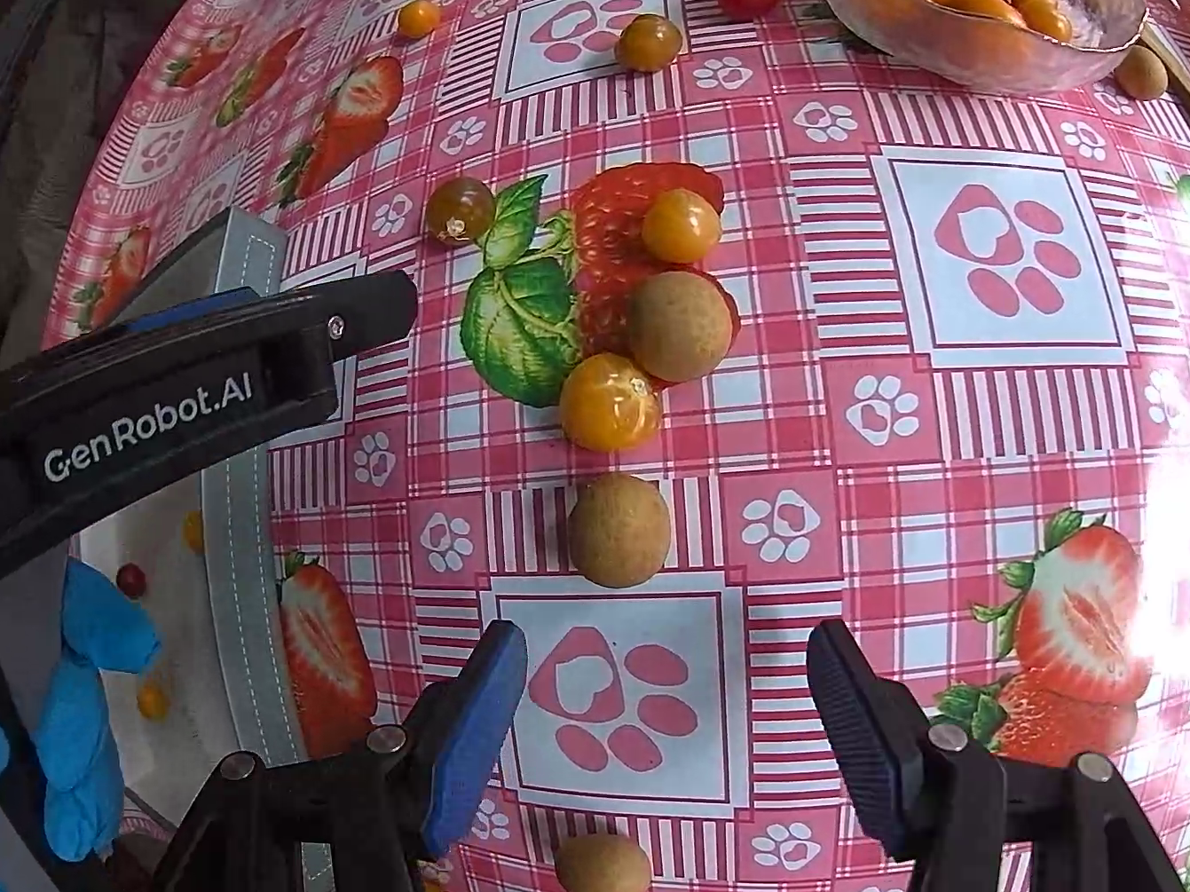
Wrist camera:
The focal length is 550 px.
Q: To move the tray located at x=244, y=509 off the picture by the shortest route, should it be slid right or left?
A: left
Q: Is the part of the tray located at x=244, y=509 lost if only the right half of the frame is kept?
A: yes
